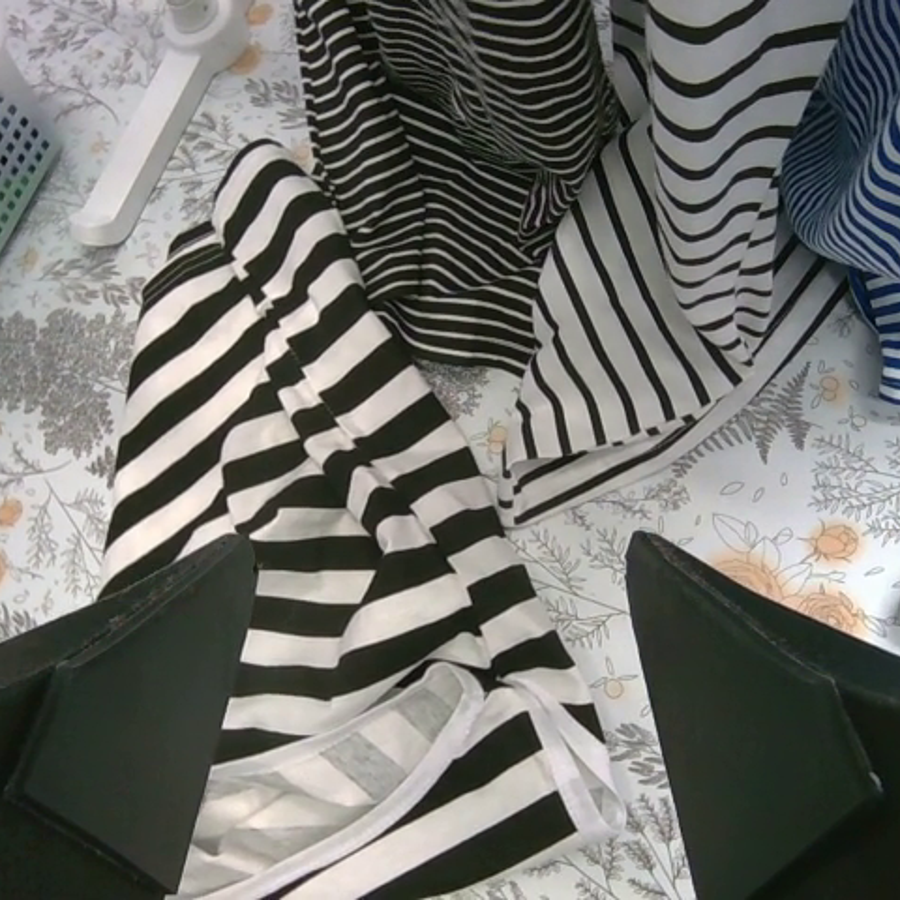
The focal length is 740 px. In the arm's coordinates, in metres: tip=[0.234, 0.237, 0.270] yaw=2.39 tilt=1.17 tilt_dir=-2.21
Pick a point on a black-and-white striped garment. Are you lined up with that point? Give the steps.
Black-and-white striped garment: pixel (413, 750)
Spot straight below the gripper: (565, 628)
Gap right in the image ≈ -0.075 m
Gap up in the image ≈ -0.060 m
Image right, in the arm's axes = (cos(yaw), sin(yaw)) = (cos(2.39), sin(2.39)) = (-0.731, 0.683)
Image up, in the arm's axes = (-sin(yaw), cos(yaw)) = (-0.683, -0.731)
Move = gap right · image right + gap up · image up = -0.075 · (-0.731, 0.683) + (-0.060) · (-0.683, -0.731) = (0.096, -0.007) m
Target = tip + move = (0.234, 0.237) + (0.096, -0.007) = (0.330, 0.230) m
Distance to move = √(0.096² + (-0.007)²) = 0.096 m
Lined up (within 0.02 m)? 0.096 ≥ 0.02, so no
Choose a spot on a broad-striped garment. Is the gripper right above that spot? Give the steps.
Broad-striped garment: pixel (679, 289)
Spot straight below the gripper: (565, 628)
Gap right in the image ≈ 0.065 m
Gap up in the image ≈ 0.132 m
Image right, in the arm's axes = (cos(yaw), sin(yaw)) = (cos(2.39), sin(2.39)) = (-0.731, 0.683)
Image up, in the arm's axes = (-sin(yaw), cos(yaw)) = (-0.683, -0.731)
Move = gap right · image right + gap up · image up = 0.065 · (-0.731, 0.683) + 0.132 · (-0.683, -0.731) = (-0.138, -0.052) m
Target = tip + move = (0.234, 0.237) + (-0.138, -0.052) = (0.096, 0.185) m
Distance to move = √((-0.138)² + (-0.052)²) = 0.147 m
Lined up (within 0.02 m)? 0.147 ≥ 0.02, so no
